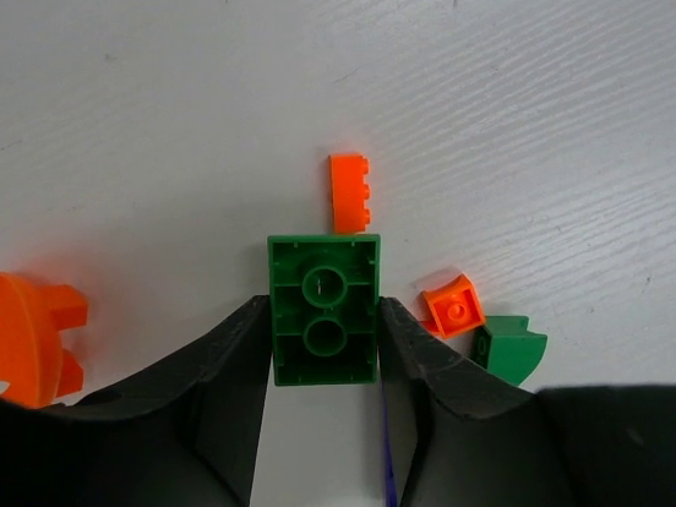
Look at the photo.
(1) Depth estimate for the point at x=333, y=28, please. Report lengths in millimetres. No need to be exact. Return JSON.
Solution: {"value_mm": 140}
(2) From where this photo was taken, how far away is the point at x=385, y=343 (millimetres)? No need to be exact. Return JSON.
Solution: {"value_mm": 118}
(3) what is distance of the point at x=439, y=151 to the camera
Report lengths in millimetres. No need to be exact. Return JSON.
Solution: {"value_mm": 152}
